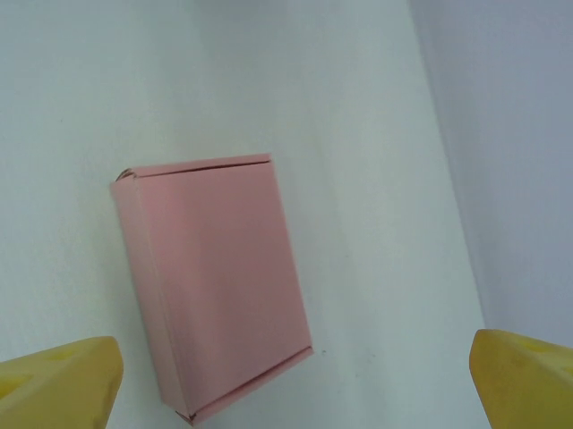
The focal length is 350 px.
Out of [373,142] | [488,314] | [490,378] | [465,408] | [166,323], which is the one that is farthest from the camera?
[488,314]

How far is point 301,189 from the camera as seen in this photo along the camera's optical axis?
1.074 ft

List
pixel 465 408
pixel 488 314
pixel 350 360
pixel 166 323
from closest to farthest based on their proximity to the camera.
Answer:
pixel 166 323, pixel 350 360, pixel 465 408, pixel 488 314

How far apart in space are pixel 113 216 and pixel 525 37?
51.1 cm

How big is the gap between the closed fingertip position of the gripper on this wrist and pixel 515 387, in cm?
5.2

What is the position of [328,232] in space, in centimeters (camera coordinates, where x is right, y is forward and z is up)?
(3.9, 34.4, -1.8)

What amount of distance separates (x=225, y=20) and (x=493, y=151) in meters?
0.405

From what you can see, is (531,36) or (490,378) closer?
(490,378)

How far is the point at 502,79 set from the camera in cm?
46.2

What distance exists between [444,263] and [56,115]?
0.461m

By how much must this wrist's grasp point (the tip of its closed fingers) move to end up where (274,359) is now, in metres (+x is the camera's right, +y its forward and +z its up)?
(-0.010, 0.138, -0.061)

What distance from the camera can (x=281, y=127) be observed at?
0.321 meters

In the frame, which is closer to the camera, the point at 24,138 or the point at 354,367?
the point at 24,138

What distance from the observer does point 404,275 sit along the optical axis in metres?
0.415

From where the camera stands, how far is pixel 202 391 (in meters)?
0.199

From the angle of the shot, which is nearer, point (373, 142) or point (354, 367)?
point (354, 367)

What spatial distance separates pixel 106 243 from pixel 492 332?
0.696 feet

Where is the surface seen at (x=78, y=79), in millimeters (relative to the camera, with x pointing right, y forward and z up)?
(-133, 219, 85)

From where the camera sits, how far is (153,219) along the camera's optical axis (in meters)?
0.194

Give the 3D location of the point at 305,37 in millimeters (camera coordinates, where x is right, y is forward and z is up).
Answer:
(18, 355, 181)

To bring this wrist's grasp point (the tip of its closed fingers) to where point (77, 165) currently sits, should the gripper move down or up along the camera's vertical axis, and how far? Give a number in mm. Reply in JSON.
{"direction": "up", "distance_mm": 66}

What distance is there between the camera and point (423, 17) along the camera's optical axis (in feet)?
1.699

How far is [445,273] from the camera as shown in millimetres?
475

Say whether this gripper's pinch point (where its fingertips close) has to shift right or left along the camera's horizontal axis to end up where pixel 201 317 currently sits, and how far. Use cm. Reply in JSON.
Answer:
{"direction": "left", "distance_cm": 5.1}

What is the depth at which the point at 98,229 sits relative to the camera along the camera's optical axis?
0.712 ft

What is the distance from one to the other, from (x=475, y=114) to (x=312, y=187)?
1.044 ft

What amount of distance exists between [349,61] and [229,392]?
355 mm
